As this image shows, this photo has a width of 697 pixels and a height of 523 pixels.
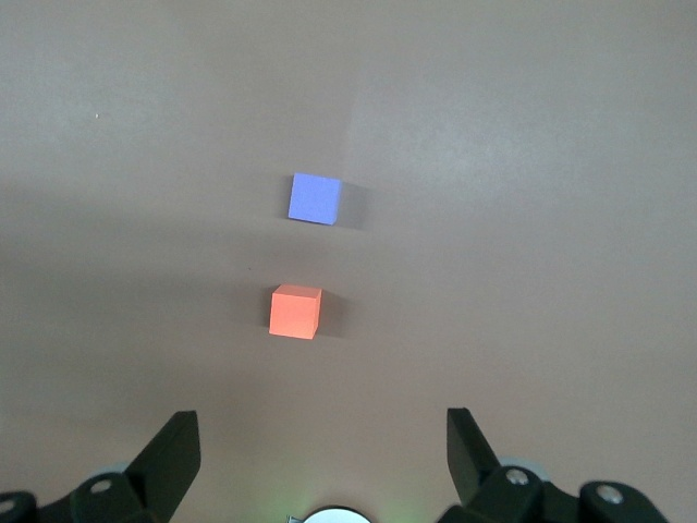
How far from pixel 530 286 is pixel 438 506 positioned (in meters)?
0.399

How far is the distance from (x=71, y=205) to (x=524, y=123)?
27.00 inches

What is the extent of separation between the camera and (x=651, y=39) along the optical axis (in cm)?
55.5

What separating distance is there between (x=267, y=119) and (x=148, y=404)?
1.652 ft

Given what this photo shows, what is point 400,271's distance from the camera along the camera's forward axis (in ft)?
2.076

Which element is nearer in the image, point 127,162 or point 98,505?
point 98,505

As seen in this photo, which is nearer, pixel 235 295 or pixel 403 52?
pixel 403 52

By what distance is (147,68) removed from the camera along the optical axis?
1.978ft

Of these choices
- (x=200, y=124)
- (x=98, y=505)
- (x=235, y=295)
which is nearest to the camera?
(x=98, y=505)

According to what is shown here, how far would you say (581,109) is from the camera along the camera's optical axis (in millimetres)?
576

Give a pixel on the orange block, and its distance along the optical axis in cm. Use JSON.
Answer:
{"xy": [295, 312], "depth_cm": 59.1}

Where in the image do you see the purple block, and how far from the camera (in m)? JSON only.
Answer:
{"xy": [314, 198], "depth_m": 0.562}

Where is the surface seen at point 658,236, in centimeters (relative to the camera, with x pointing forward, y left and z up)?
(59.9, -44.1, 3.8)

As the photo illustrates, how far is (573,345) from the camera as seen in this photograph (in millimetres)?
635

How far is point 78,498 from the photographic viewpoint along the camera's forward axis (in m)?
0.099

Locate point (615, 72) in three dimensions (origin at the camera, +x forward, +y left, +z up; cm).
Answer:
(56.5, -35.8, 25.8)

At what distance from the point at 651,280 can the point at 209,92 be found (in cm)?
69.9

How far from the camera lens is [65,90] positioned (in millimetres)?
616

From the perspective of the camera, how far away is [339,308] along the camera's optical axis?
64.9 centimetres
